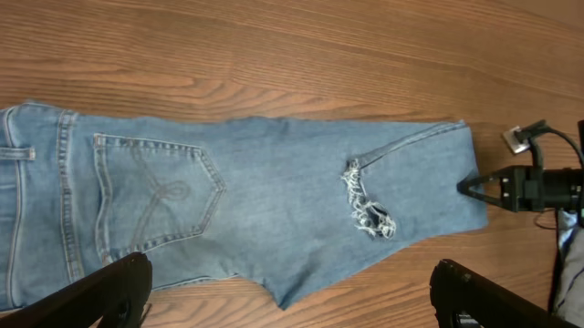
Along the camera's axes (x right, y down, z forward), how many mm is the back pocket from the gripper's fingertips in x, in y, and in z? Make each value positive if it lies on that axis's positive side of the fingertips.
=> -162, -12, 270
